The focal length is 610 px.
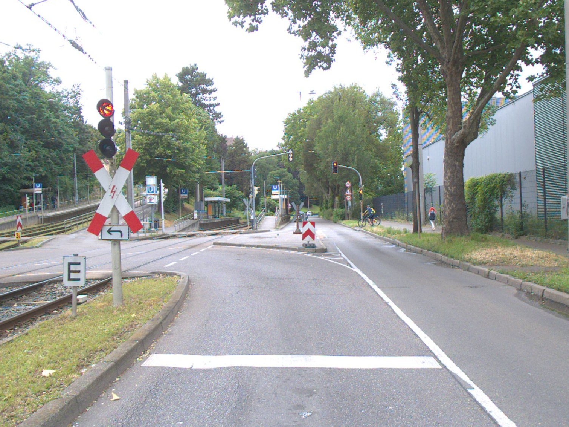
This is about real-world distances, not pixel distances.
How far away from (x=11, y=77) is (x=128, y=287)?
2809 inches

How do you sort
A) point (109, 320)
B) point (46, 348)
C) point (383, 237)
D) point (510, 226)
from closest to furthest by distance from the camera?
point (46, 348)
point (109, 320)
point (510, 226)
point (383, 237)

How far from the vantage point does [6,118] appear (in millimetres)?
79753

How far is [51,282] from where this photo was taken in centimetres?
1461

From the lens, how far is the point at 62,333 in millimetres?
7316

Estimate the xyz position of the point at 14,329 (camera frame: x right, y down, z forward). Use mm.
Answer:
(-3997, 1637, 9244)

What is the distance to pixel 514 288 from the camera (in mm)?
12289

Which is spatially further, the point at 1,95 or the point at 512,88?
the point at 1,95

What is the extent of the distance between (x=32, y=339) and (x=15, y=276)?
1067 centimetres

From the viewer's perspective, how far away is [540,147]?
2990 cm

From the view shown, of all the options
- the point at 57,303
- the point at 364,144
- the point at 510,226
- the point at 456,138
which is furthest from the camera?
the point at 364,144

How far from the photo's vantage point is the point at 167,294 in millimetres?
10264

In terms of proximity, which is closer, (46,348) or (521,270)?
(46,348)

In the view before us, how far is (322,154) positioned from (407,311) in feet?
197

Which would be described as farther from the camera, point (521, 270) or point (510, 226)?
point (510, 226)

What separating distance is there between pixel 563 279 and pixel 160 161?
5331cm

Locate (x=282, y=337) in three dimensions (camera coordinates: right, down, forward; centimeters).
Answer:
(-3, 144, 745)

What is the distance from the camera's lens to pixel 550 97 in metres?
17.0

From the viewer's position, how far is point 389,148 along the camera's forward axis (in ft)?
253

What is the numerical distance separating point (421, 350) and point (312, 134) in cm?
7259

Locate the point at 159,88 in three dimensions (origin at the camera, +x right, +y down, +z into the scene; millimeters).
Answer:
(-12592, -12056, 61916)

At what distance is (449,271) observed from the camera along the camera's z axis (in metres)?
16.1

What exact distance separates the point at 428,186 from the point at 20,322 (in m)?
39.2
